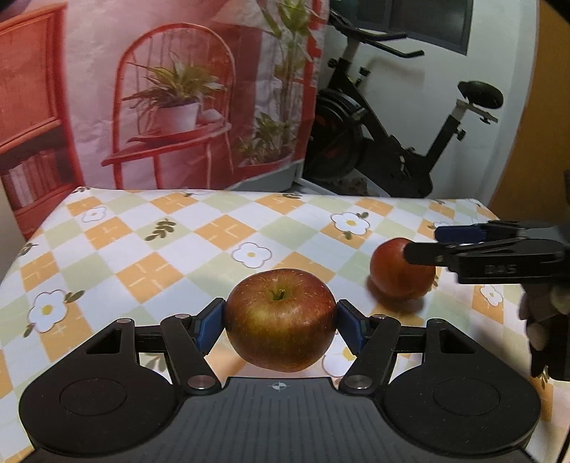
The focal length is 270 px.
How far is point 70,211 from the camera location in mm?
324

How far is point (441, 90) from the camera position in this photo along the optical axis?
40.12 inches

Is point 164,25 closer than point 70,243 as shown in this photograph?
No

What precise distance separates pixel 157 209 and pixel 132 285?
14.4 cm

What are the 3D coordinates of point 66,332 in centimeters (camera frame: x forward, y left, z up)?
(17.8, 19.9, -8.6)

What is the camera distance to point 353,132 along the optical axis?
1.175m

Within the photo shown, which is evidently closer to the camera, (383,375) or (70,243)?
(383,375)

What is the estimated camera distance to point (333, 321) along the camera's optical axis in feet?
0.443

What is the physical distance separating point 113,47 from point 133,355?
0.691m

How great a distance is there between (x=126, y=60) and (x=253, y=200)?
50.9cm

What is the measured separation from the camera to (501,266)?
0.432 ft

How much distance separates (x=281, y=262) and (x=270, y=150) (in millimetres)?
895

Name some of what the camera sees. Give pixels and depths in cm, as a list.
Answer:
- stemmed apple [280, 320]: 12.4 cm

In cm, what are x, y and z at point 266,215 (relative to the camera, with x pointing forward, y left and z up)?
(36.4, 1.9, 3.4)

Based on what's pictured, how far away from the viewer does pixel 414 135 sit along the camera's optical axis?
123.0cm

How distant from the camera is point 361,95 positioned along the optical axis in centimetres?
108.7

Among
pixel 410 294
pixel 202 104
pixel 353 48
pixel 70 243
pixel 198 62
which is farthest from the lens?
pixel 353 48

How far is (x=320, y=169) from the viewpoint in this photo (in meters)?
1.394
